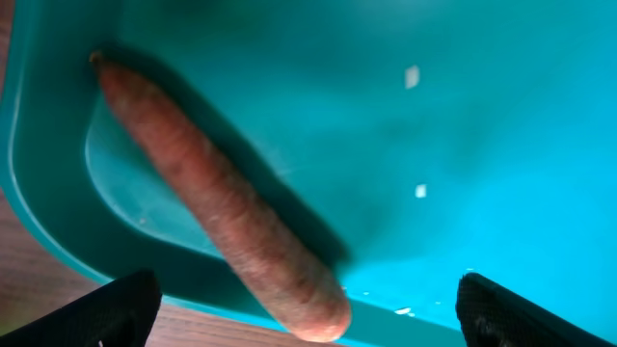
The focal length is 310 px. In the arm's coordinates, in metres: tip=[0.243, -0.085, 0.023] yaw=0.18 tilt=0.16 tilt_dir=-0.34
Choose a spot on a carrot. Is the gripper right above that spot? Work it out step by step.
Carrot: at (292, 283)
Spot straight below the gripper: (300, 245)
Gap right in the image ≈ -0.004 m
Gap up in the image ≈ -0.009 m
Image right, in the arm's axes = (cos(yaw), sin(yaw)) = (cos(0.18), sin(0.18)) = (0.984, 0.179)
Image up, in the arm's axes = (-sin(yaw), cos(yaw)) = (-0.179, 0.984)
Move = gap right · image right + gap up · image up = -0.004 · (0.984, 0.179) + (-0.009) · (-0.179, 0.984) = (-0.002, -0.010) m
Target = tip + move = (0.243, -0.085) + (-0.002, -0.010) = (0.241, -0.095) m
Distance to move = √((-0.002)² + (-0.010)²) = 0.010 m
Lined up (within 0.02 m)? 0.010 < 0.02, so yes
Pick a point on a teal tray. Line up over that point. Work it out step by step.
Teal tray: at (343, 136)
Spot straight below the gripper: (300, 245)
Gap right in the image ≈ 0.016 m
Gap up in the image ≈ 0.035 m
Image right, in the arm's axes = (cos(yaw), sin(yaw)) = (cos(0.18), sin(0.18)) = (0.984, 0.179)
Image up, in the arm's axes = (-sin(yaw), cos(yaw)) = (-0.179, 0.984)
Move = gap right · image right + gap up · image up = 0.016 · (0.984, 0.179) + 0.035 · (-0.179, 0.984) = (0.009, 0.037) m
Target = tip + move = (0.243, -0.085) + (0.009, 0.037) = (0.252, -0.048) m
Distance to move = √(0.009² + 0.037²) = 0.038 m
Already lined up (within 0.02 m)? 0.038 ≥ 0.02, so no
